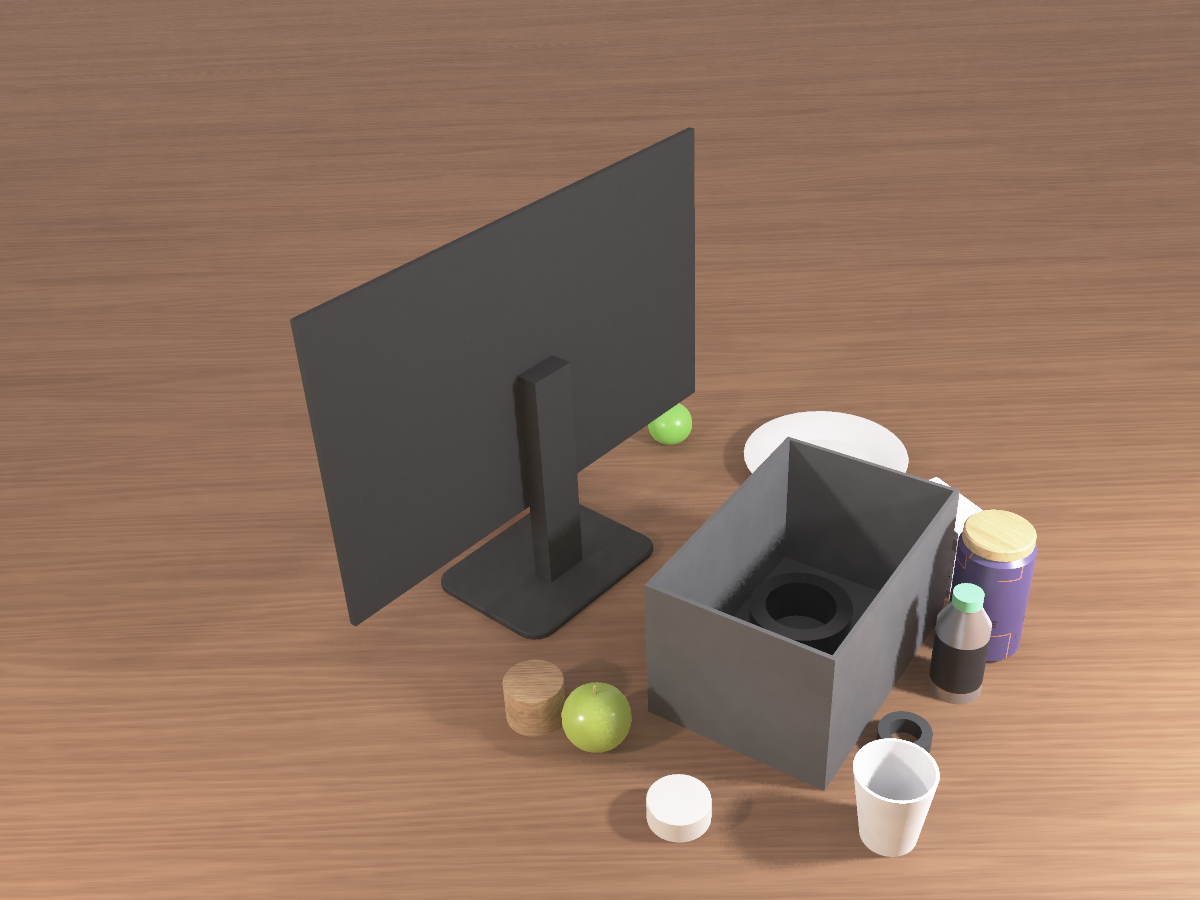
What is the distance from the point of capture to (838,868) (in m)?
1.160

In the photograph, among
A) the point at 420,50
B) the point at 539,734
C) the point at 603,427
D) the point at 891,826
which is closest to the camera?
the point at 891,826

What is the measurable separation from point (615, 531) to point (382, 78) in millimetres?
1906

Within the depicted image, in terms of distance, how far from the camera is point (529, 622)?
1437mm

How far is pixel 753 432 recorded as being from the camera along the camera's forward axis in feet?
5.637

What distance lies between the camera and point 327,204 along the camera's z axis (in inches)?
97.36

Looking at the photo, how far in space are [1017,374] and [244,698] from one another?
115.4 cm

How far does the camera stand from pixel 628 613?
1.458m

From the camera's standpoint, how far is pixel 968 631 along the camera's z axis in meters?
1.270

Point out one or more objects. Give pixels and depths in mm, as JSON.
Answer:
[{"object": "monitor", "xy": [506, 394], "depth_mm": 1354}]

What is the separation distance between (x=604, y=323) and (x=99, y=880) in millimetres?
758

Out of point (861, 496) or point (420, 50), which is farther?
point (420, 50)

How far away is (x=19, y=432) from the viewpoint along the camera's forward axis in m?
1.834

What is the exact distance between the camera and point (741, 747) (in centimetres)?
127.3

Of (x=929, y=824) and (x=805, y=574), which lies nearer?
(x=929, y=824)

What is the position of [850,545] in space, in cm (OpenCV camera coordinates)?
(28.4, 10.8, 145.8)

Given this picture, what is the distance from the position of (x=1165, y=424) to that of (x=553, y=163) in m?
1.336

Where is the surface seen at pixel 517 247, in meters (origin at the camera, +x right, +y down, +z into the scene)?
(-0.083, -0.203, 1.288)
